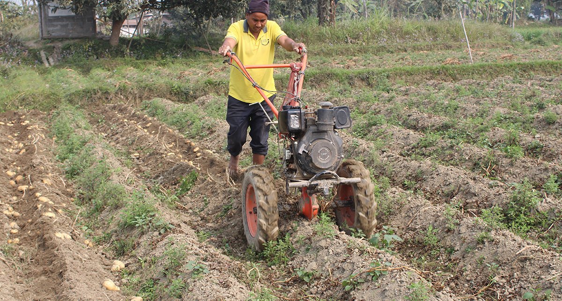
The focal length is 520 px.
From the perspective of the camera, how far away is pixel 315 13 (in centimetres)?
2723

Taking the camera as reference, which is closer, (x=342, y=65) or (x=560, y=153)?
(x=560, y=153)

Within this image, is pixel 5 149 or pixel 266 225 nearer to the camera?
pixel 266 225

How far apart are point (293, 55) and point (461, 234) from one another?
13.3 metres

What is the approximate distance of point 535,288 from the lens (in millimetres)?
3809

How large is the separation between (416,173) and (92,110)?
25.7 ft

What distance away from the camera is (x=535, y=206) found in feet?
16.5

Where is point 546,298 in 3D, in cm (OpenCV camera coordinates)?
(187, 105, 367)

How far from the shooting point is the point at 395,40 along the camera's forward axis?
65.9 feet

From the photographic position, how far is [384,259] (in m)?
3.97

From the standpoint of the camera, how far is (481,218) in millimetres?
4836

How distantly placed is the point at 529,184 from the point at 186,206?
3.66 meters

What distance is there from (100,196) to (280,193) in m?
2.00

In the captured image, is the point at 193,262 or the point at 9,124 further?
the point at 9,124

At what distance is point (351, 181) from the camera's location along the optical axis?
4348 millimetres

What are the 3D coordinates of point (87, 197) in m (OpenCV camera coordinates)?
(-2.24, 0.55, 6.03)

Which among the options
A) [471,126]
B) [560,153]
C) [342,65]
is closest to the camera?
[560,153]

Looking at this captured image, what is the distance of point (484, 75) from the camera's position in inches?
515

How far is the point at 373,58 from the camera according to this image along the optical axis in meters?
16.5

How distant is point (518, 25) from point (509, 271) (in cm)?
3976

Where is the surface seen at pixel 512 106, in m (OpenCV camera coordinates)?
(3.95, -0.75, 8.90)

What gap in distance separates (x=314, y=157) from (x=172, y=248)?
1.37 metres

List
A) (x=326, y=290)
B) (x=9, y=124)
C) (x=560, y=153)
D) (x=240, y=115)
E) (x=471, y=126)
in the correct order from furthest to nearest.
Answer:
(x=9, y=124) → (x=471, y=126) → (x=560, y=153) → (x=240, y=115) → (x=326, y=290)
